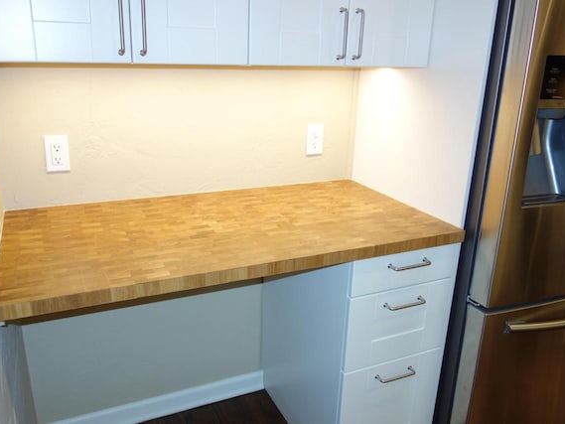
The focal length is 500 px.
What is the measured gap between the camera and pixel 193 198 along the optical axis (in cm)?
178

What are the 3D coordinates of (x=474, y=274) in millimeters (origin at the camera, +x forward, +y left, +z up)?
(1558, -599, -196)

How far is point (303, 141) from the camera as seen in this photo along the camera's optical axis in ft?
6.39

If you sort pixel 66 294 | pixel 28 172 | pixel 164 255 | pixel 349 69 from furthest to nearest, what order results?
pixel 349 69
pixel 28 172
pixel 164 255
pixel 66 294

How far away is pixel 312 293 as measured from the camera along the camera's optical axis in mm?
1665

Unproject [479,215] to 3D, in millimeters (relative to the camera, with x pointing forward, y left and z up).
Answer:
(1507, -594, -12)

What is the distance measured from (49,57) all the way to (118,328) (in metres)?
1.02

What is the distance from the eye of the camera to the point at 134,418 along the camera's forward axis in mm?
1950

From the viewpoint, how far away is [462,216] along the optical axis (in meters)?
1.56

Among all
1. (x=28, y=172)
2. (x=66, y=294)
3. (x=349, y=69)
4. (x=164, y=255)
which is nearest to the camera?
(x=66, y=294)

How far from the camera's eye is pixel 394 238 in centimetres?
147

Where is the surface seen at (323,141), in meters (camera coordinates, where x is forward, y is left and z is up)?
(1.98, -0.16, 0.28)

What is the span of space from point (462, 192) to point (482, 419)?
0.78 meters

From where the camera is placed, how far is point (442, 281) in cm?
160

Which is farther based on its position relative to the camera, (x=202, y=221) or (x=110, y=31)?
(x=202, y=221)

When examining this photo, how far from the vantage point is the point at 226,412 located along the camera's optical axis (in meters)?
2.04

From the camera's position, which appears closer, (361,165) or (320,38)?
(320,38)

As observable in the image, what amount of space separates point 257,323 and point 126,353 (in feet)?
1.78

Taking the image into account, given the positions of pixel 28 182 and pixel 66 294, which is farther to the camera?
pixel 28 182

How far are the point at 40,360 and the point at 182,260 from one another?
814 mm

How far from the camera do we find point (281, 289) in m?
1.87

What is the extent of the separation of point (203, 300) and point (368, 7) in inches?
47.2

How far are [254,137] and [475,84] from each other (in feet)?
2.57
